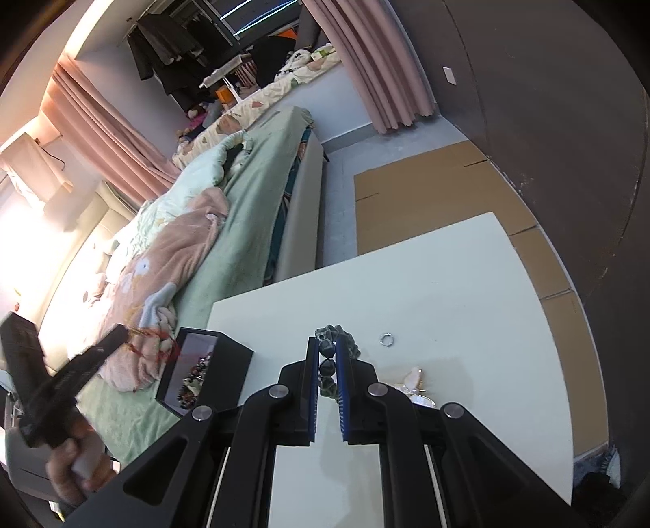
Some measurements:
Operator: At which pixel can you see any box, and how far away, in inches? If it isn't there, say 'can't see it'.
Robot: (228, 358), 10.5 inches
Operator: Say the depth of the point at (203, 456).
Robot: 1.9 inches
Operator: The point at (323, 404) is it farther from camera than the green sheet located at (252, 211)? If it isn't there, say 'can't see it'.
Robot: no
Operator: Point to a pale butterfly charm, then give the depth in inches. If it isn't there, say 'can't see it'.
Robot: (414, 376), 7.4 inches
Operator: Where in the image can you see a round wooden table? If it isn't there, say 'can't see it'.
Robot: can't see it
